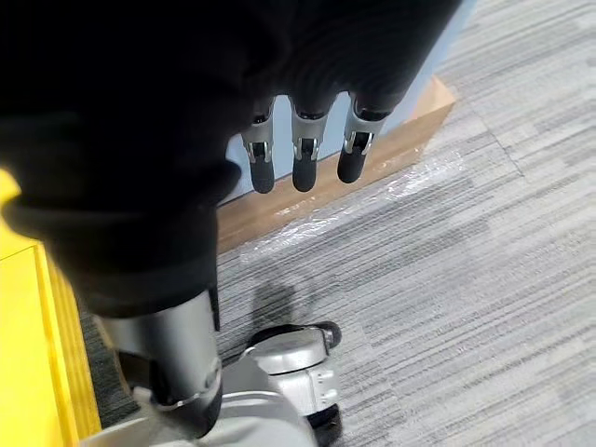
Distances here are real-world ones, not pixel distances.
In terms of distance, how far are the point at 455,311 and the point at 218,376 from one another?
1.923 ft

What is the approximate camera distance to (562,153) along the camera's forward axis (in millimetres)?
609

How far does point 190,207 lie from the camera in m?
0.06

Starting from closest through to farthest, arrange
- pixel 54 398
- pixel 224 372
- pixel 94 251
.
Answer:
pixel 94 251, pixel 224 372, pixel 54 398

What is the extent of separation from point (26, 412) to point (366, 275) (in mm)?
577

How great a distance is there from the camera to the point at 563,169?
0.60 metres

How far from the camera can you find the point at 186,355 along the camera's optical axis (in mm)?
83

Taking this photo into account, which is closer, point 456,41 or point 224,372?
point 224,372

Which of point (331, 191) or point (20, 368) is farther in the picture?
point (331, 191)

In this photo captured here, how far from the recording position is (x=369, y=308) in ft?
1.86

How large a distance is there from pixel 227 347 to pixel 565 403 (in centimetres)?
64.5

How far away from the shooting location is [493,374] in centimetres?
52.3

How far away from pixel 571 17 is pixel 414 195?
694 mm

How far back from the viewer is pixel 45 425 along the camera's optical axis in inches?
13.99

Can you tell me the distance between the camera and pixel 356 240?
1.988ft

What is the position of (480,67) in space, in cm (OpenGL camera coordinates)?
(47.3, 41.3, -69.3)

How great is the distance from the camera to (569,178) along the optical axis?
1.950 ft

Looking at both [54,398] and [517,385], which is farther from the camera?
[517,385]

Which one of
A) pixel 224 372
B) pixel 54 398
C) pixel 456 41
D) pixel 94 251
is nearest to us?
pixel 94 251

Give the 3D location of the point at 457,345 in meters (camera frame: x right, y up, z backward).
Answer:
(0.324, -0.218, -0.540)

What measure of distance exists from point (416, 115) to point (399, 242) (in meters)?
0.26

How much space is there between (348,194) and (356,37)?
1.889ft

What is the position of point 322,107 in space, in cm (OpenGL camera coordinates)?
(1.1, 4.4, -9.8)
